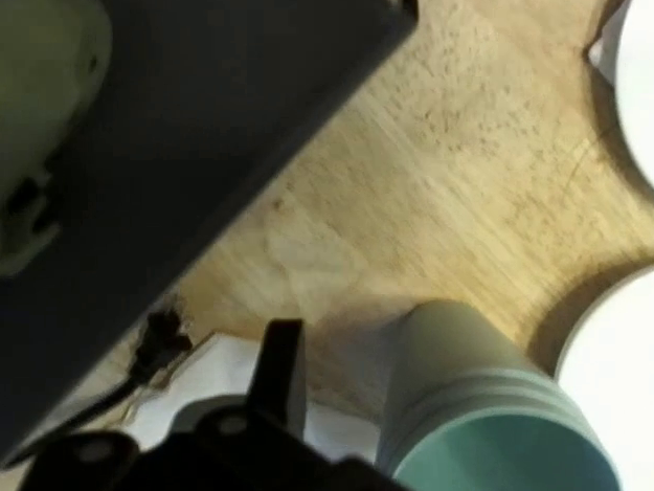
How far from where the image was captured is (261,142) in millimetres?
186

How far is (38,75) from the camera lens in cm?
14.2

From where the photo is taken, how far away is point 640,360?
403mm

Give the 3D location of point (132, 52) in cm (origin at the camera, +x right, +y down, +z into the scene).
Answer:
(-4.5, -4.4, 18.0)

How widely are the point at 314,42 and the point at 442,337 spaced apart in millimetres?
199

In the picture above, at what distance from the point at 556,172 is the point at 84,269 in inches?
10.70

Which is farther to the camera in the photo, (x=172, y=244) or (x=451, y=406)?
(x=451, y=406)

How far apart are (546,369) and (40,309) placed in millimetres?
305

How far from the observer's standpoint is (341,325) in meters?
0.420

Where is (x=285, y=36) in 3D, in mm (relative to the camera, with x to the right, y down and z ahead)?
(-9, -48, 179)

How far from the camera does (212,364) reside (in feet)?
1.377

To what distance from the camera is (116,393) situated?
426 millimetres

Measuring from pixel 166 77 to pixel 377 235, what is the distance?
0.235 meters

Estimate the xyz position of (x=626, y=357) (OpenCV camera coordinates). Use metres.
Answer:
(0.160, 0.060, 0.401)

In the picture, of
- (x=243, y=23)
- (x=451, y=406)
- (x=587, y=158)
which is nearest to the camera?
(x=243, y=23)

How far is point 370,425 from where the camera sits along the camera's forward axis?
1.402 ft

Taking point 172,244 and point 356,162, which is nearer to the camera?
point 172,244

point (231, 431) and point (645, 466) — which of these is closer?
point (231, 431)

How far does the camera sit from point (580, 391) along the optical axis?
1.307 ft

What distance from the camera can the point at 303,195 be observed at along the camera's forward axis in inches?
15.76

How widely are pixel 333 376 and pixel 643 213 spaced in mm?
190

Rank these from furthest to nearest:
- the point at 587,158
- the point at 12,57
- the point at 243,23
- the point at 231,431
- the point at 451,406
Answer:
1. the point at 587,158
2. the point at 451,406
3. the point at 243,23
4. the point at 12,57
5. the point at 231,431

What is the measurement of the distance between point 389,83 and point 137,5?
22.1cm
